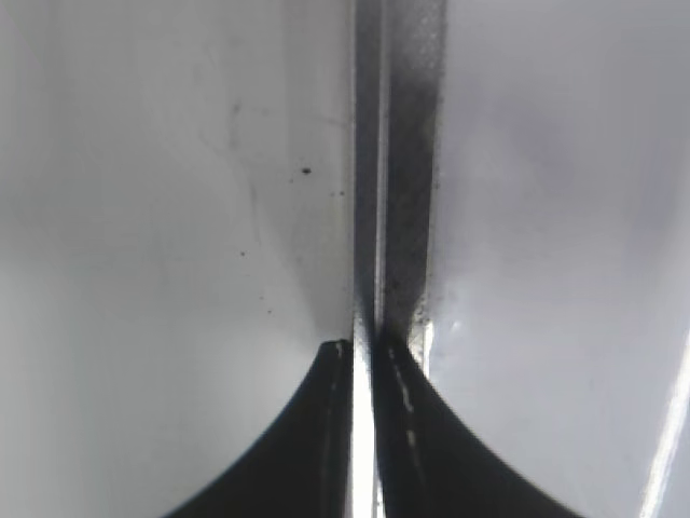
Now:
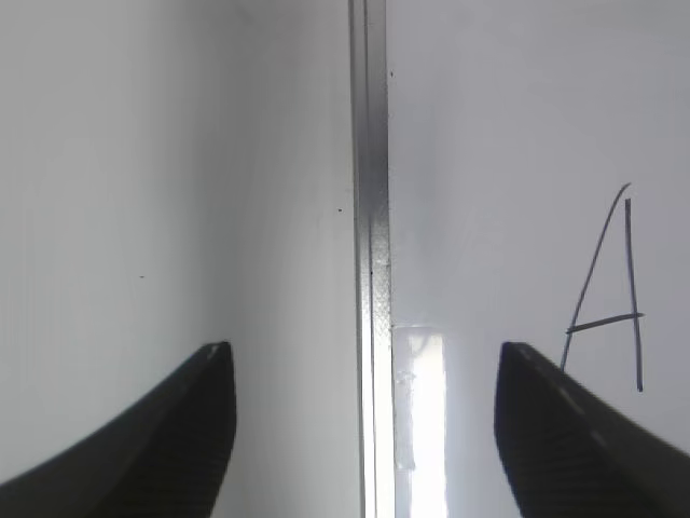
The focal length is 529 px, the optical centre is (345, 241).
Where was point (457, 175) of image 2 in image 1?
[638, 80]
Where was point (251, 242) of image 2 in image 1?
[87, 238]
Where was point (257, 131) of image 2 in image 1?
out of view
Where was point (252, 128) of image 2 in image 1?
out of view
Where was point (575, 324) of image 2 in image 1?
out of view
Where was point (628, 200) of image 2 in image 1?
out of view
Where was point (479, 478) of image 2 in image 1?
out of view
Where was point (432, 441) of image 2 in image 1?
out of view
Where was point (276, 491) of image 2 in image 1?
out of view
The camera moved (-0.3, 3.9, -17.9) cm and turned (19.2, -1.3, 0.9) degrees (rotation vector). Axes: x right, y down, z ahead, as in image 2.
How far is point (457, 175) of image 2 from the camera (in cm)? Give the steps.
Same point in image 1: (638, 80)
Lens distortion: small
Corrected for the turn = (638, 80) rotated by (-19.2, 1.3, -0.9) degrees = (639, 257)
Shift in x = 639 - 457 = 182 px
Pixels from centre = 639 - 345 = 294 px
Depth = (focal length * move right - pixels from centre * move ahead) / shift = (529 * (-0.3) - 294 * (-17.9)) / 182 = (-158.7 - (-5262.6)) / 182 = 5103.9 / 182 = 28.0 cm
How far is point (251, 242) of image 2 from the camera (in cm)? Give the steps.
Same point in image 1: (87, 238)
Lens distortion: small
Corrected for the turn = (87, 238) rotated by (-19.2, 1.3, -0.9) degrees = (89, 425)
Shift in y = 425 - 242 = 183 px
Pixels from centre = 425 - 241 = 184 px
Depth = (focal length * move down - pixels from centre * move ahead) / shift = (529 * 3.9 - 184 * (-17.9)) / 183 = (2063.1 - (-3293.6)) / 183 = 5356.7 / 183 = 29.3 cm
